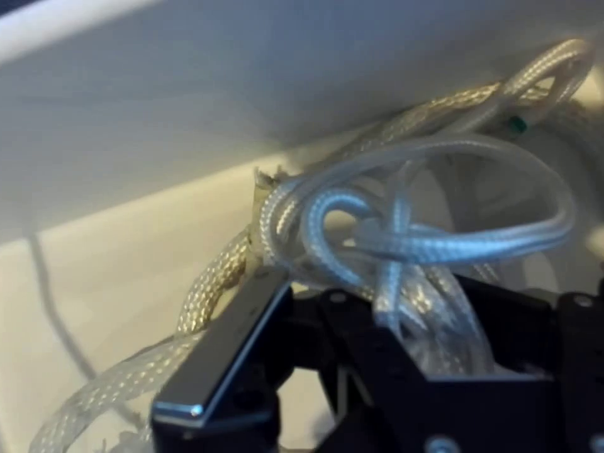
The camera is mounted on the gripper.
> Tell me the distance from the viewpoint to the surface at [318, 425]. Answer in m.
0.235
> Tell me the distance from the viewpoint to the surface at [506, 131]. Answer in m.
0.202
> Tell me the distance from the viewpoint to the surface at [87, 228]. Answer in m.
0.246
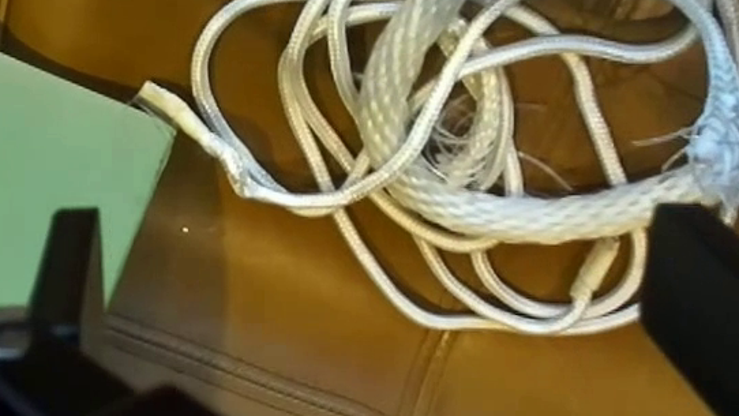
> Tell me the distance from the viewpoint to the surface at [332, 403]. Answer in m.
0.436
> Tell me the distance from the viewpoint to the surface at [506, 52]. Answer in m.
0.373
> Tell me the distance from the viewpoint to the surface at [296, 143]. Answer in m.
0.402
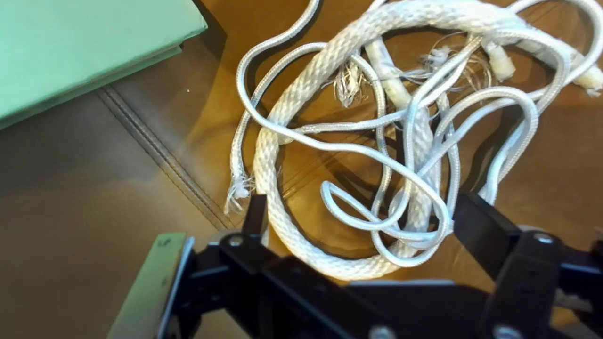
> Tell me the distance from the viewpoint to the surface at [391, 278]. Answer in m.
0.298
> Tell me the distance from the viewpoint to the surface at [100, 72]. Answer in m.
0.188
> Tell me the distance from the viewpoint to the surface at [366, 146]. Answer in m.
0.272
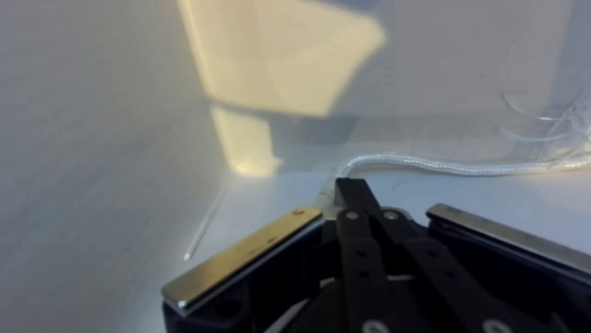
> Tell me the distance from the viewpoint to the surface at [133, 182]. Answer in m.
0.143
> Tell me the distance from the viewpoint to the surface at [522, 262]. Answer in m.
0.100
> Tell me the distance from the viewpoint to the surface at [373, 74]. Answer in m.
0.172
